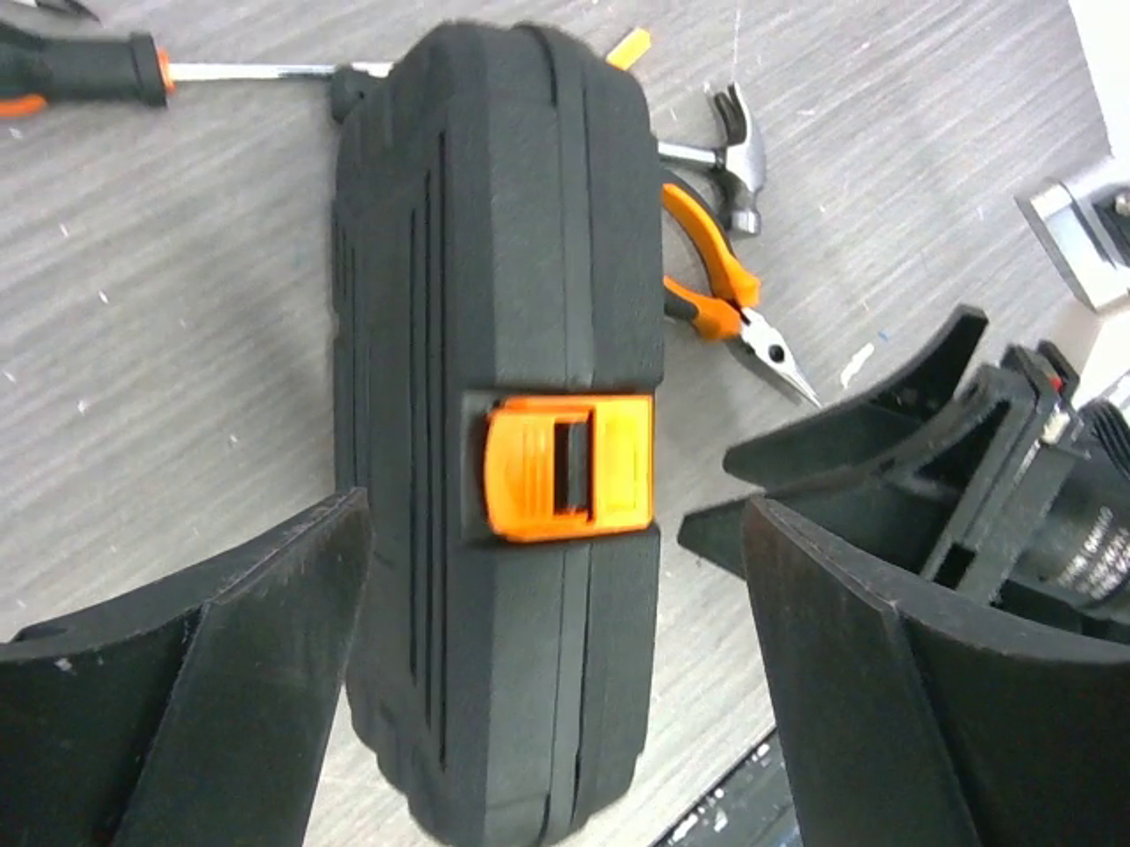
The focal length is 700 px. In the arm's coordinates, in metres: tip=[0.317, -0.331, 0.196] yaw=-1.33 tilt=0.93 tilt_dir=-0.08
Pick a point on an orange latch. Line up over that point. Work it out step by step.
Orange latch: pixel (571, 459)
Where the gripper would land: (508, 489)
Gap right in the picture ≈ 0.017 m
Gap up in the picture ≈ 0.007 m
Picture right, in the arm's axes = (cos(yaw), sin(yaw)) = (cos(-1.33), sin(-1.33)) = (0.238, -0.971)
Picture up, in the arm's axes = (-sin(yaw), cos(yaw)) = (0.971, 0.238)
Move = gap right × picture right + gap up × picture up = 0.017 × (0.238, -0.971) + 0.007 × (0.971, 0.238) = (0.011, -0.015) m
Goal = tip + move = (0.317, -0.331) + (0.011, -0.015) = (0.328, -0.346) m
Length of the move = √(0.011² + (-0.015)²) = 0.019 m
Lined up before the move (within 0.02 m)? 0.019 < 0.02, so yes
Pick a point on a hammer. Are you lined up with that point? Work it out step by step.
Hammer: pixel (735, 163)
Where the gripper would land: (508, 489)
Gap right in the picture ≈ 0.158 m
Gap up in the picture ≈ 0.146 m
Picture right, in the arm's axes = (cos(yaw), sin(yaw)) = (cos(-1.33), sin(-1.33)) = (0.238, -0.971)
Picture up, in the arm's axes = (-sin(yaw), cos(yaw)) = (0.971, 0.238)
Move = gap right × picture right + gap up × picture up = 0.158 × (0.238, -0.971) + 0.146 × (0.971, 0.238) = (0.179, -0.119) m
Goal = tip + move = (0.317, -0.331) + (0.179, -0.119) = (0.496, -0.450) m
Length of the move = √(0.179² + (-0.119)²) = 0.215 m
Lined up (within 0.02 m)? 0.215 ≥ 0.02, so no
